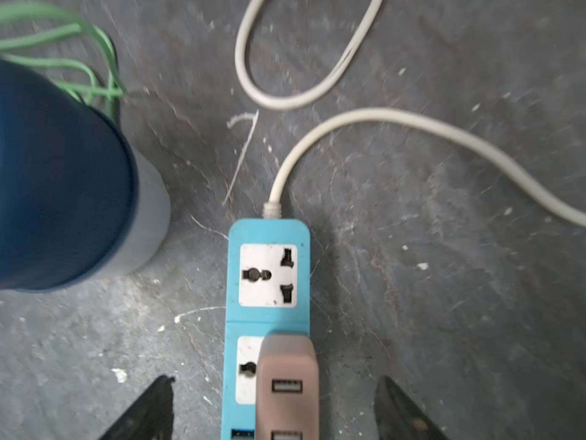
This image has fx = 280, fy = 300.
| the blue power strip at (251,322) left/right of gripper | left |
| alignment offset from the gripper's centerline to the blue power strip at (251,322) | left by 0.6in / down by 1.0in |
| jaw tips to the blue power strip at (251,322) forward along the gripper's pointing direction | 2.2in |
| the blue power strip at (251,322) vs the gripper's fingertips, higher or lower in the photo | higher |
